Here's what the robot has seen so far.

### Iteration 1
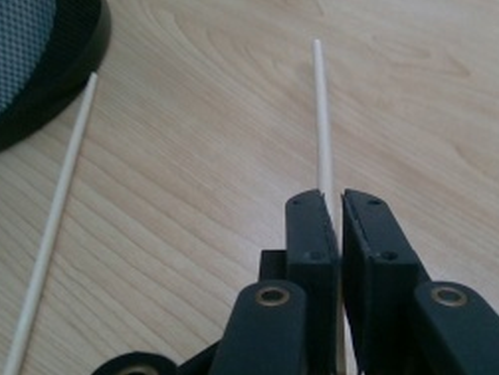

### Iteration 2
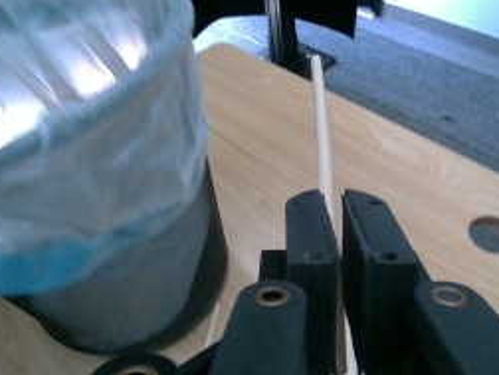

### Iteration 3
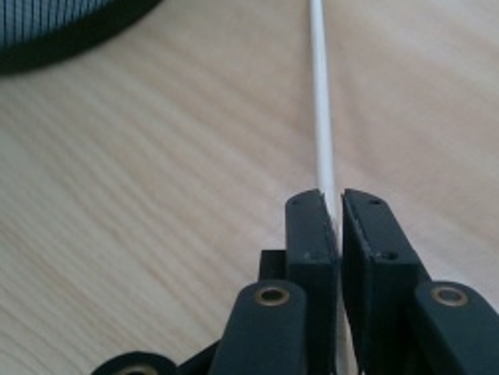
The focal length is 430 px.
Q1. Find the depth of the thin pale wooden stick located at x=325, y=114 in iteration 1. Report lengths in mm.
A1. Roughly 235 mm.

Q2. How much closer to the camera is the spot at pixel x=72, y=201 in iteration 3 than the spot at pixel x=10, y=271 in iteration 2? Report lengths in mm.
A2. 64 mm.

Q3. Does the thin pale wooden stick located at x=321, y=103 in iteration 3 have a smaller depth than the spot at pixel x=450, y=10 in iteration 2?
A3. Yes.

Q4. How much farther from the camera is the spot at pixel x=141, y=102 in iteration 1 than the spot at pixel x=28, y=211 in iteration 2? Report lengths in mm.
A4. 43 mm.

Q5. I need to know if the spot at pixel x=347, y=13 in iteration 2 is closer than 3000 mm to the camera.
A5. Yes.

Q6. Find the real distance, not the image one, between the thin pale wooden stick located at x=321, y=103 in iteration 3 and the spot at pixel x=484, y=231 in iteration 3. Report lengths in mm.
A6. Roughly 77 mm.

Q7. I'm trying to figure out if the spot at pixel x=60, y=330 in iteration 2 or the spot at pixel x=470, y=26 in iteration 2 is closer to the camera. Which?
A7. The spot at pixel x=60, y=330 in iteration 2.

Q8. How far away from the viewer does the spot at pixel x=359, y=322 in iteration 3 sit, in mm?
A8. Roughly 78 mm.

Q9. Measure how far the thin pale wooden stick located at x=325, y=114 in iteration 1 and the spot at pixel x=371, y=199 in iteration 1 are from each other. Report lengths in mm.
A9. Roughly 138 mm.

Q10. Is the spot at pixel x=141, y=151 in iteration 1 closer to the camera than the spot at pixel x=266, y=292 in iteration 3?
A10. No.

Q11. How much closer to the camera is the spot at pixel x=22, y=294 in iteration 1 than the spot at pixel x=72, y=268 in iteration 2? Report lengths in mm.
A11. 41 mm.

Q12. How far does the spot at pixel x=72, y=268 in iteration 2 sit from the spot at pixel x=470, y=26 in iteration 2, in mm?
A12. Roughly 1862 mm.

